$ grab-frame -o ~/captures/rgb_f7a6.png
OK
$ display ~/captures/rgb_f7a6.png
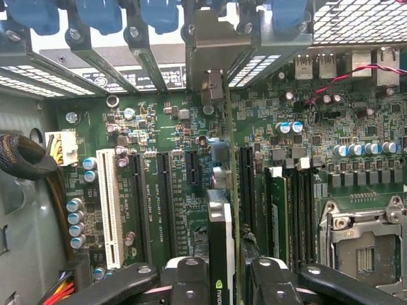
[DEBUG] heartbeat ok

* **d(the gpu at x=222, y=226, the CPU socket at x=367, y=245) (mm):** 161
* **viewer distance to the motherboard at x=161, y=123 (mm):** 210
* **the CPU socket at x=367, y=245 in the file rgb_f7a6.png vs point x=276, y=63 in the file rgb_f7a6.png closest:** point x=276, y=63 in the file rgb_f7a6.png
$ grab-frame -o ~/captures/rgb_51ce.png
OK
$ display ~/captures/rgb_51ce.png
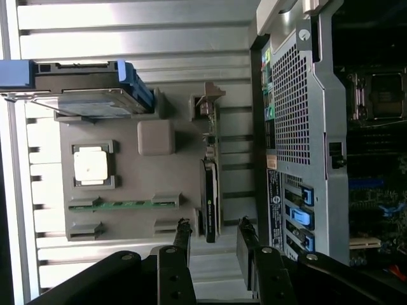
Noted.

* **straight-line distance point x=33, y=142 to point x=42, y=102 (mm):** 159
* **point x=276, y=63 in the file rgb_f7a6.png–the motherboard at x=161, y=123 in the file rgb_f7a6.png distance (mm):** 105
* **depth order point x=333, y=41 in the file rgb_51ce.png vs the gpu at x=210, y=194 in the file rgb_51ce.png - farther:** point x=333, y=41 in the file rgb_51ce.png
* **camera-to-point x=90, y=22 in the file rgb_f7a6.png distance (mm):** 90
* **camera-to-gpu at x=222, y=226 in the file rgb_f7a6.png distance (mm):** 128
